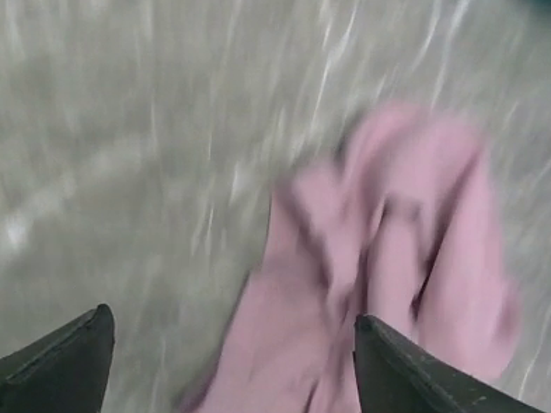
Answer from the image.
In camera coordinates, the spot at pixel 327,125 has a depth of 38.9 cm.
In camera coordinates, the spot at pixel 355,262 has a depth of 39.2 cm.
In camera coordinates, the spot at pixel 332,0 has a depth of 39.3 cm.
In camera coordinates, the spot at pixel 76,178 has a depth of 29.3 cm.
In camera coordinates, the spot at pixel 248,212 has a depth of 35.3 cm.
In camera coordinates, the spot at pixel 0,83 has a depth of 27.3 cm.
